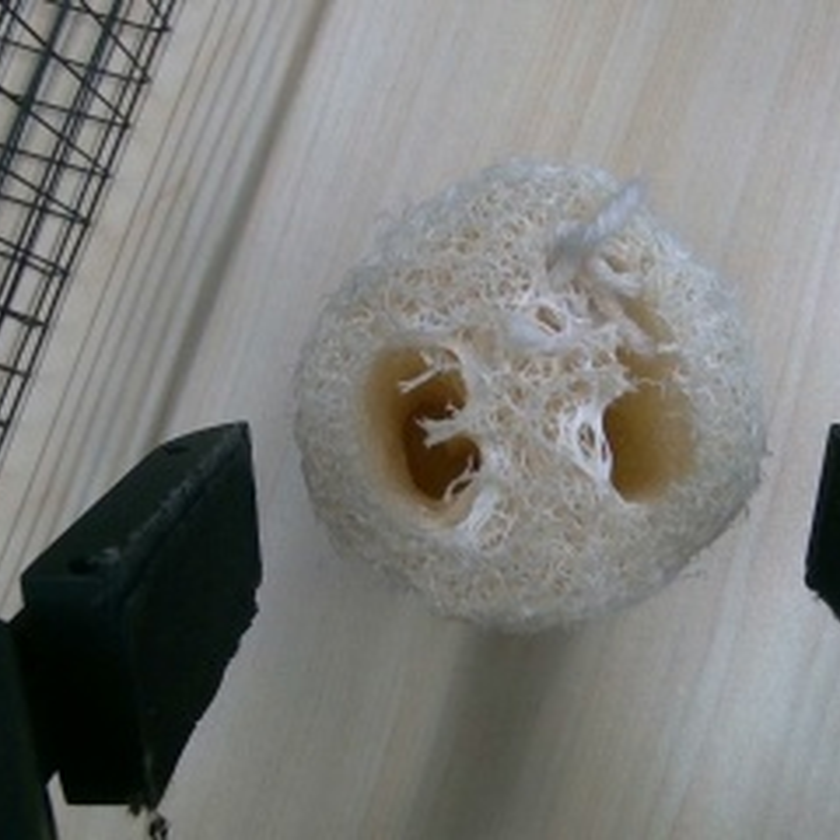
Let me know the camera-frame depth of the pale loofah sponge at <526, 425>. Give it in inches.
3.9in.

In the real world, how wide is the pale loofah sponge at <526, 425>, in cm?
5.8cm.

